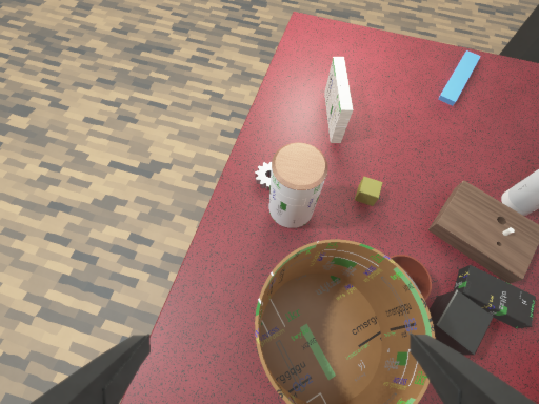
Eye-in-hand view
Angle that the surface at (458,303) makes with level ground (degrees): 1
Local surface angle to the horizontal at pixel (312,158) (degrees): 0
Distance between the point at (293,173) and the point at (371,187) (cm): 15.9
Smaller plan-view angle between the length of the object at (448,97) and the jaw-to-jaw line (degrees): 56
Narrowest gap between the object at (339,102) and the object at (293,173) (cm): 10.9
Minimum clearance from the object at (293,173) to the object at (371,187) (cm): 6.6
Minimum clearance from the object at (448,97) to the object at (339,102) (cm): 19.4
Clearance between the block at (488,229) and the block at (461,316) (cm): 8.0
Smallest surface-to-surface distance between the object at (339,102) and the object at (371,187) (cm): 8.4
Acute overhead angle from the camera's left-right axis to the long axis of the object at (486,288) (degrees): 29
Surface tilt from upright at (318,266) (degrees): 1
